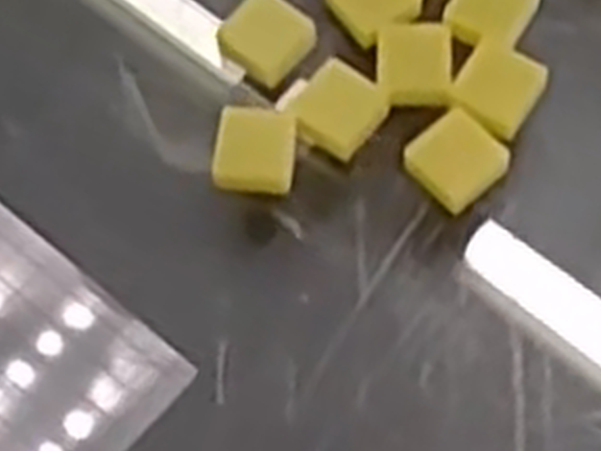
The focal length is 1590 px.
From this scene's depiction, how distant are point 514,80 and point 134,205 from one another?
2535 millimetres

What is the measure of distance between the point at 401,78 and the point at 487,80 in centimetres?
1.2

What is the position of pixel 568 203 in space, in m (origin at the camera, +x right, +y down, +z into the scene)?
(0.175, -0.014, 1.028)

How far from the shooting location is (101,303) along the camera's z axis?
272.3 cm

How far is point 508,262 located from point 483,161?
690mm

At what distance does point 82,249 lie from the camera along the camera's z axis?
276.2 cm

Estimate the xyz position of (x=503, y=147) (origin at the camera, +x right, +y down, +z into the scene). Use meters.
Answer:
(0.028, -0.011, 0.214)

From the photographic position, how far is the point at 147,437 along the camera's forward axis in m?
2.68

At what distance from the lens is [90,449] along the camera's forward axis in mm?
2659

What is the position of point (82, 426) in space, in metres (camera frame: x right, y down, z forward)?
(-0.363, 0.336, 2.654)

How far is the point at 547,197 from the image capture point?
1028 millimetres

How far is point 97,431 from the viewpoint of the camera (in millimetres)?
2672

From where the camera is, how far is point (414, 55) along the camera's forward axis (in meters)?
0.22

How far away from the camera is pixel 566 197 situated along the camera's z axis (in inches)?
40.46

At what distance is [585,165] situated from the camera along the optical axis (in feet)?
3.35
